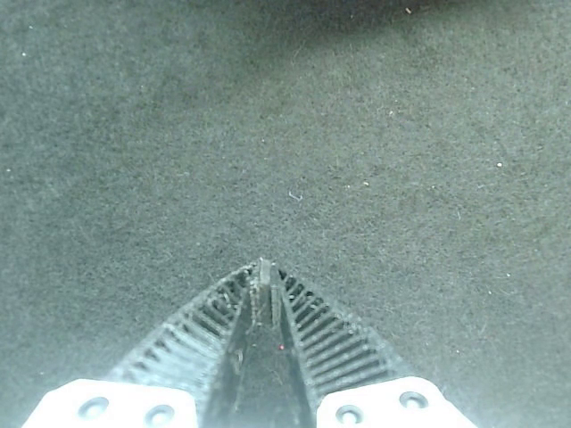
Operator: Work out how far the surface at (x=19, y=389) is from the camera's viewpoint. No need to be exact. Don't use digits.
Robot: Fifteen centimetres.
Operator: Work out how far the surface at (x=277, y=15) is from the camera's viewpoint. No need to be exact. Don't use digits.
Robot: Fifteen centimetres.
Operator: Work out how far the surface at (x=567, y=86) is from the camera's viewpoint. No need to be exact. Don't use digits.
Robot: Fifteen centimetres.
